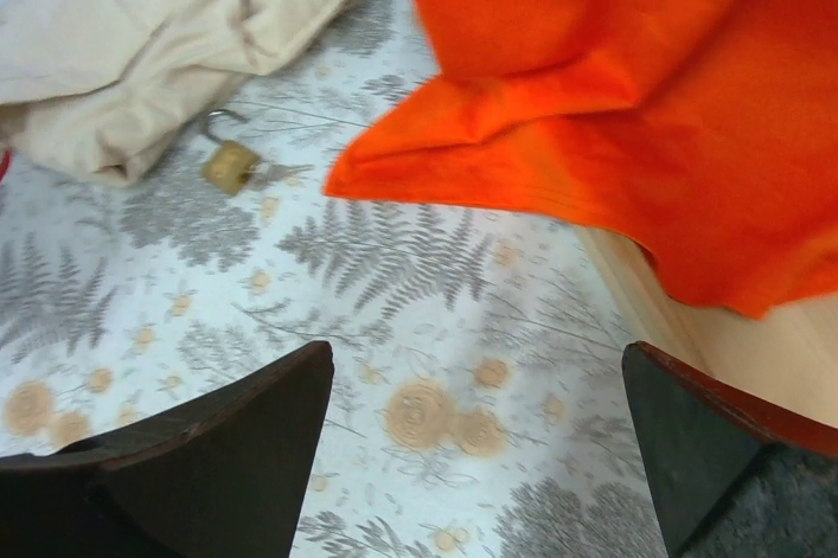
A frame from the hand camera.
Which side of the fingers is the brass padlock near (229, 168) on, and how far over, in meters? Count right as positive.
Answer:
-0.189
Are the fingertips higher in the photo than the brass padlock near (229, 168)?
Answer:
no
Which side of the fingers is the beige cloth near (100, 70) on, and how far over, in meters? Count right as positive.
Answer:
-0.286
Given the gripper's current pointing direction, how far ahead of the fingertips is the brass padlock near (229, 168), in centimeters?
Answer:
23.5
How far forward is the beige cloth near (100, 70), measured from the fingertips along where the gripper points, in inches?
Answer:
11.4
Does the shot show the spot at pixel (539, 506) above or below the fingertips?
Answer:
below
